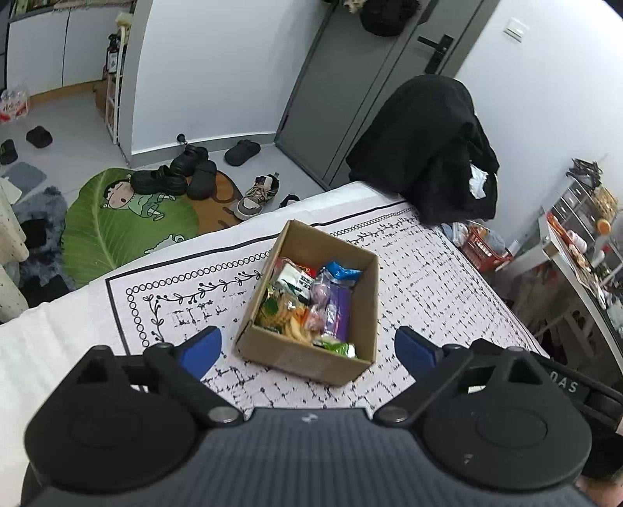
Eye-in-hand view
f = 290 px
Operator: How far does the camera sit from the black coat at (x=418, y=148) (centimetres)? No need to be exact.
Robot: 66 centimetres
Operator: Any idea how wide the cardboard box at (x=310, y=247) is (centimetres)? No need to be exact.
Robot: 16 centimetres
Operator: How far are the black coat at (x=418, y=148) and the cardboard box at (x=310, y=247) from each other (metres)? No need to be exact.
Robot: 0.43 metres
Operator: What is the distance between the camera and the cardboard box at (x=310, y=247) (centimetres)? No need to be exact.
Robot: 46 centimetres
